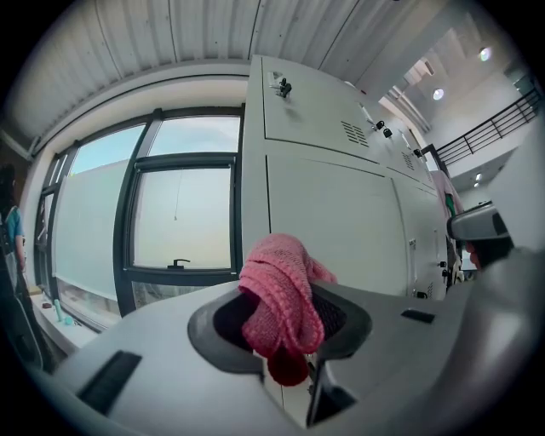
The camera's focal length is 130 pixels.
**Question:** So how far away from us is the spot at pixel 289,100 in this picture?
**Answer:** ~207 millimetres.

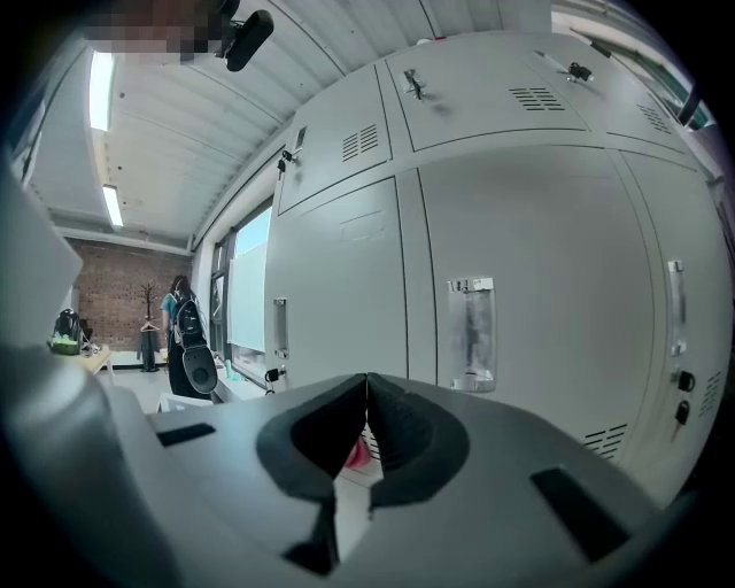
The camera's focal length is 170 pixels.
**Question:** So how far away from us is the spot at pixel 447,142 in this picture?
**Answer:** ~169 millimetres.

